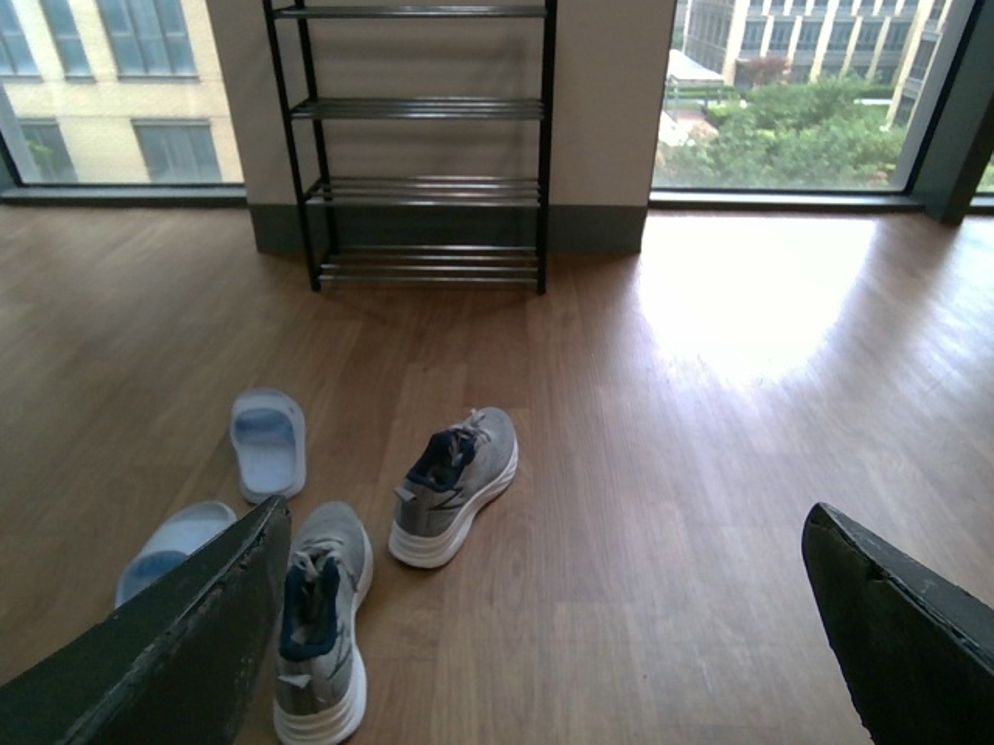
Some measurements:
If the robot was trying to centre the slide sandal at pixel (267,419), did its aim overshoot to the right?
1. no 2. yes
2
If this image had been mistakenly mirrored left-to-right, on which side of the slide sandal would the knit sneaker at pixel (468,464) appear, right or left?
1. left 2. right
1
